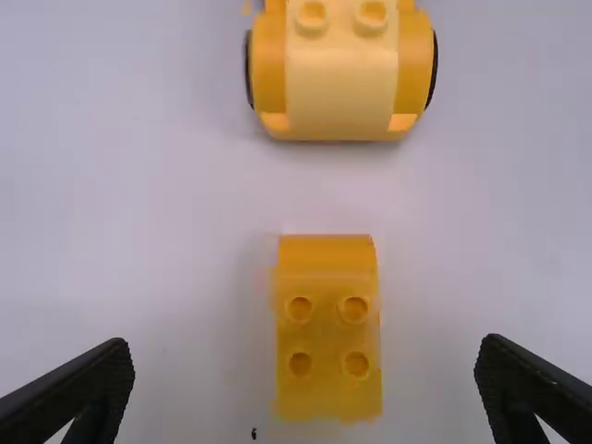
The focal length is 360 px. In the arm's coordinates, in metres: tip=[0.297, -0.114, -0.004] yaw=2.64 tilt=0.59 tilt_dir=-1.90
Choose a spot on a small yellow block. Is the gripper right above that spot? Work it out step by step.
Small yellow block: at (328, 347)
Spot straight below the gripper: (310, 346)
Error right in the image ≈ 0.005 m
Error up in the image ≈ -0.001 m
Image right, in the arm's axes = (cos(yaw), sin(yaw)) = (cos(2.64), sin(2.64)) = (-0.877, 0.481)
Image up, in the arm's axes = (-sin(yaw), cos(yaw)) = (-0.481, -0.877)
Move = error right * image right + error up * image up = 0.005 * (-0.877, 0.481) + (-0.001) * (-0.481, -0.877) = (-0.004, 0.003) m
New position = tip + move = (0.297, -0.114) + (-0.004, 0.003) = (0.293, -0.111) m
Length of the move = sqrt((-0.004)^2 + 0.003^2) = 0.005 m
Lined up (within 0.02 m)? 0.005 < 0.02, so yes
